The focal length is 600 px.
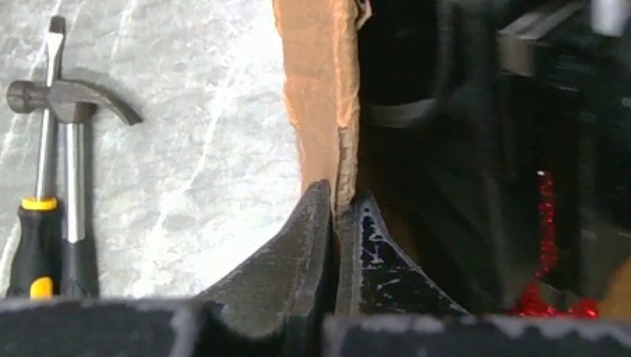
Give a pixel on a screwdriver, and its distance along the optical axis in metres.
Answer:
(42, 193), 0.343 metres

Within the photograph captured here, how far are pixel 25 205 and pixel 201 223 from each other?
0.305 ft

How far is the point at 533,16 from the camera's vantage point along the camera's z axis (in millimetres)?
119

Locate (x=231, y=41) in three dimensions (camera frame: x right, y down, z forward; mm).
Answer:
(-45, -74, 322)

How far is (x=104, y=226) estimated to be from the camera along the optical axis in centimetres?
35.2

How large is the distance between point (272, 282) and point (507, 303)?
0.105 m

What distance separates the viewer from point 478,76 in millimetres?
131

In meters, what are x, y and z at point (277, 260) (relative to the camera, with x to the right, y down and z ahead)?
(-0.006, 0.012, 0.096)

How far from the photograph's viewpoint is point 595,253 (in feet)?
0.472

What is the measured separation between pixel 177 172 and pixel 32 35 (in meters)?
0.109

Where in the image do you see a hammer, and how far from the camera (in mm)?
(73,138), 334 mm

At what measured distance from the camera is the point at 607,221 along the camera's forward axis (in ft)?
0.459

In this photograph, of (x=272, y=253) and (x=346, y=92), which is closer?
(x=272, y=253)

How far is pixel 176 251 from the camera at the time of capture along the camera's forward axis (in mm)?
349

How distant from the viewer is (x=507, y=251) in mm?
160

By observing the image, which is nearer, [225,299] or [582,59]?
[225,299]

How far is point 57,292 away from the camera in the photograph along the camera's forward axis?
0.353 m

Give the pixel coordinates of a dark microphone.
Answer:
[402,13]

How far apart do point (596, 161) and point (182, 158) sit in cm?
25.0

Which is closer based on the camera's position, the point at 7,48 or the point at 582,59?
the point at 582,59
